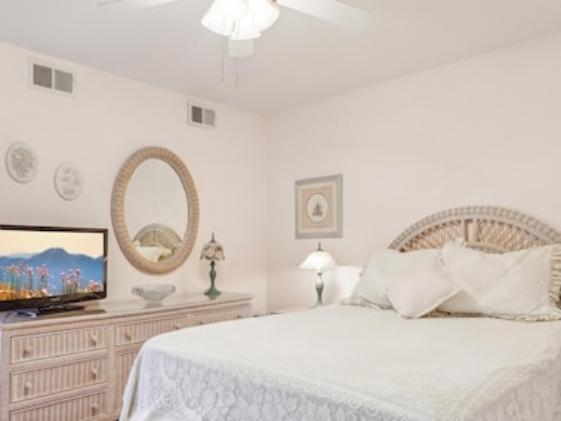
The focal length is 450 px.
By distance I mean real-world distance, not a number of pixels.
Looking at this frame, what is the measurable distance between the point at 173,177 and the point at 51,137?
1016 millimetres

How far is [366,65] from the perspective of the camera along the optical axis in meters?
3.55

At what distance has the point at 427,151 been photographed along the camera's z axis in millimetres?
3608

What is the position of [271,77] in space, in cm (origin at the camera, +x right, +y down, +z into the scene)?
(-6, -107, 379)

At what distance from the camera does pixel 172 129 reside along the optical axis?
412 centimetres

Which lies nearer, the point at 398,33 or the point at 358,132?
the point at 398,33

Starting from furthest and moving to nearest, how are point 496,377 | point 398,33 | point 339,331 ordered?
point 398,33
point 339,331
point 496,377

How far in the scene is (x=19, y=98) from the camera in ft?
10.7

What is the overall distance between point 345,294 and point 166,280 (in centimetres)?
160

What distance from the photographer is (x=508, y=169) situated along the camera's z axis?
3.15 meters

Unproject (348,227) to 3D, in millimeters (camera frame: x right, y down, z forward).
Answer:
(624, 161, 4069)

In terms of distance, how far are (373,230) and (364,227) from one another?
10 cm

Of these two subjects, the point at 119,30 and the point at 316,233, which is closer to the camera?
the point at 119,30

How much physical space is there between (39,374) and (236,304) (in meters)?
1.53

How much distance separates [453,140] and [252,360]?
254 cm

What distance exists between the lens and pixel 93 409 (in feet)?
9.52

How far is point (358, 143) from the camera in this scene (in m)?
4.06

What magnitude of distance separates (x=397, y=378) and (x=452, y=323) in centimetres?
111

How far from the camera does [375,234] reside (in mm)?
3879

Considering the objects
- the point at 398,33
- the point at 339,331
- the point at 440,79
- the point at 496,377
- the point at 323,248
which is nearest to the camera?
the point at 496,377

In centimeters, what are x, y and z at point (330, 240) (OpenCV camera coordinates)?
(48, 29, 419)

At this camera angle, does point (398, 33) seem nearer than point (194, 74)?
Yes

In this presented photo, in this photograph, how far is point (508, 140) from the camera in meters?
3.17
